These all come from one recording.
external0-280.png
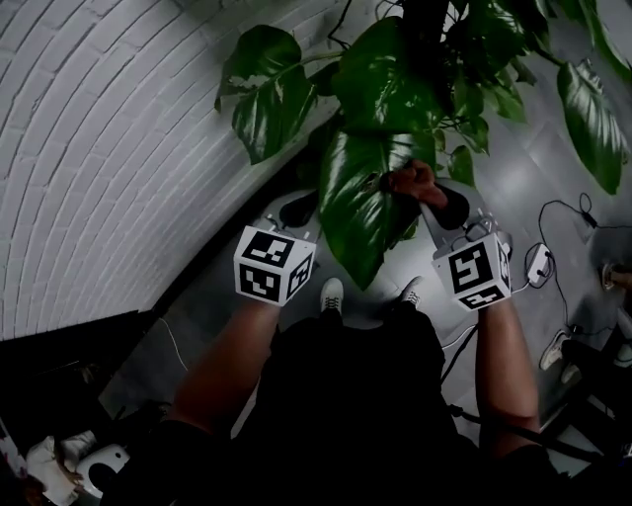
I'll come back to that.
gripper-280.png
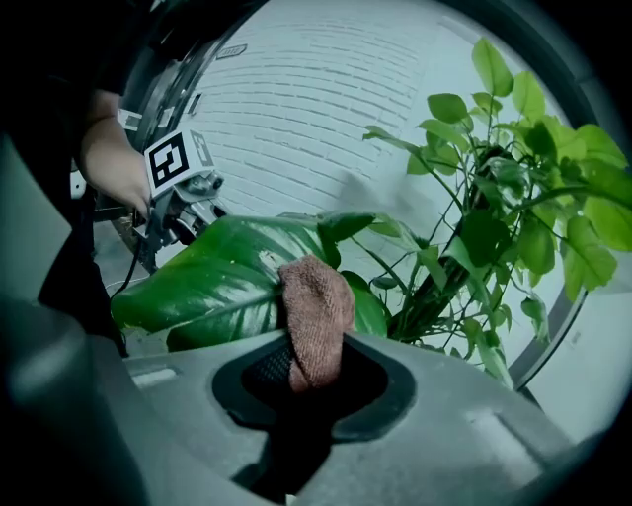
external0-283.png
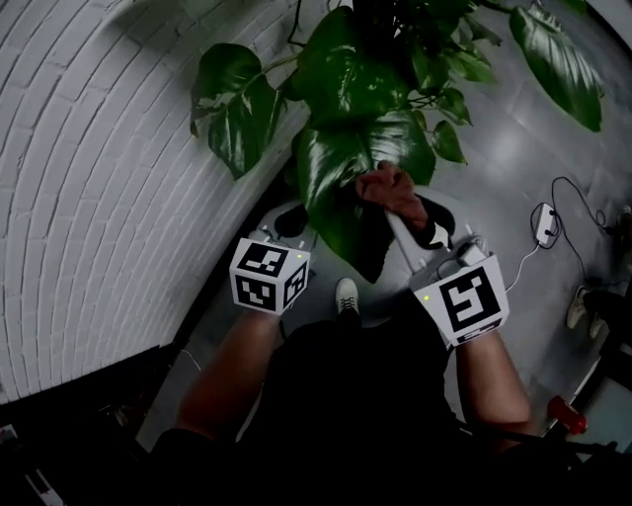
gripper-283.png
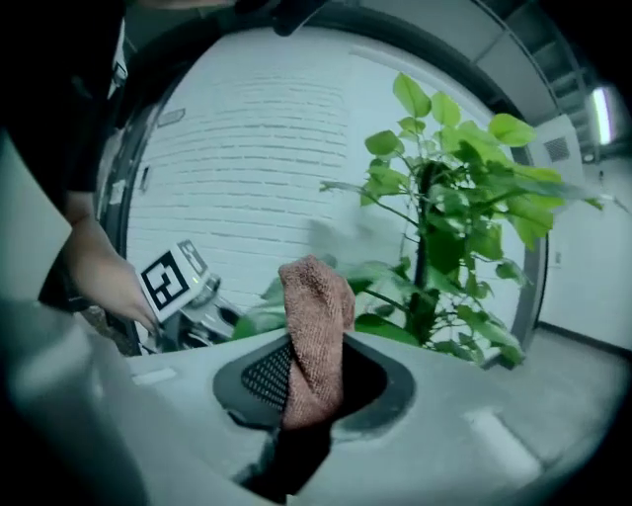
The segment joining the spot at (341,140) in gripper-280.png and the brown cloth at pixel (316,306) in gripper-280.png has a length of 65 centimetres.
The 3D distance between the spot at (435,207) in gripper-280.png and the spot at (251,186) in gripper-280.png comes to 81 centimetres.
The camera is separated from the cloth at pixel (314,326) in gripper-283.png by 8 centimetres.
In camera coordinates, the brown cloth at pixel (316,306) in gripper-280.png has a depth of 9 centimetres.
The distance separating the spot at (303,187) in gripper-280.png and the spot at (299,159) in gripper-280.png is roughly 12 centimetres.
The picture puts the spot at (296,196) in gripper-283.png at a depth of 63 centimetres.
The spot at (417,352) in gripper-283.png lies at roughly 6 centimetres from the camera.
